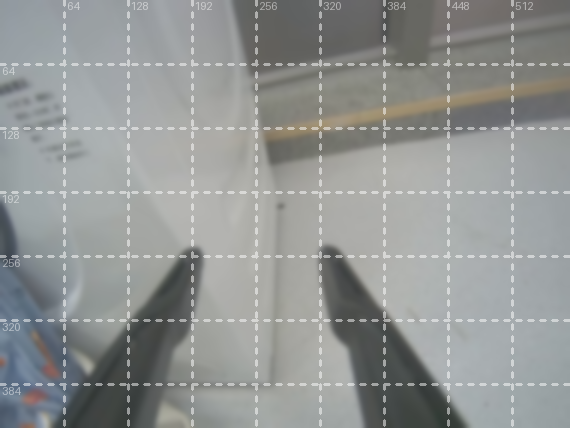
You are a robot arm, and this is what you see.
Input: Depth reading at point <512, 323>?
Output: about 49.4 centimeters
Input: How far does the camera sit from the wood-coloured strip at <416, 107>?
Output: about 85.3 centimeters
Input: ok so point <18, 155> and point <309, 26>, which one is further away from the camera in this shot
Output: point <309, 26>
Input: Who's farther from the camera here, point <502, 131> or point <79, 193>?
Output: point <502, 131>
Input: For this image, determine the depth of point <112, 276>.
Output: about 25.1 centimeters
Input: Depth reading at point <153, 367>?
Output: about 6.6 centimeters
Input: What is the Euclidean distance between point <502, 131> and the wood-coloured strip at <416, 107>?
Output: about 26.5 centimeters
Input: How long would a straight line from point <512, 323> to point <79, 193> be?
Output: about 62.2 centimeters
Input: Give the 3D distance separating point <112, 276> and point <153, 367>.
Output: about 22.4 centimeters
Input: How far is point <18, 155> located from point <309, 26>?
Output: about 104.4 centimeters
